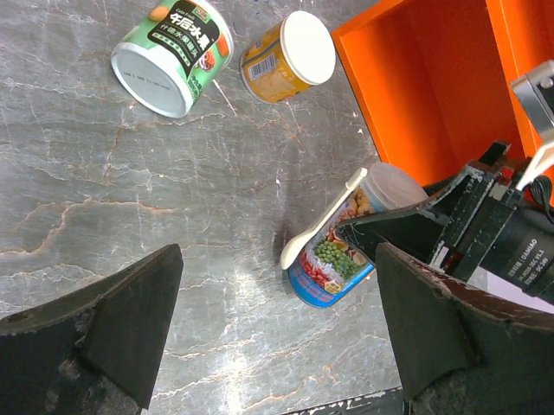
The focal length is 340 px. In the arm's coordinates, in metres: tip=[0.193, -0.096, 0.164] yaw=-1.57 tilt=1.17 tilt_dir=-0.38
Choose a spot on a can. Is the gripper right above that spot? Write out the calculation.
Can: pixel (176, 51)
Where the gripper would land: (147, 253)
Gap right in the picture ≈ -0.012 m (measured parallel to the ground, though from here the point appears right of the landing spot)
Gap up in the picture ≈ 0.136 m
Picture right, in the arm's axes = (cos(yaw), sin(yaw)) = (cos(-1.57), sin(-1.57)) = (0.001, -1.000)
Picture up, in the arm's axes = (-sin(yaw), cos(yaw)) = (1.000, 0.001)
Move = gap right × picture right + gap up × picture up = -0.012 × (0.001, -1.000) + 0.136 × (1.000, 0.001) = (0.136, 0.012) m
New position = tip + move = (0.193, -0.096) + (0.136, 0.012) = (0.329, -0.084) m
Distance to move = √(0.136² + 0.012²) = 0.137 m
Lined up (within 0.02 m)? 0.137 ≥ 0.02, so no
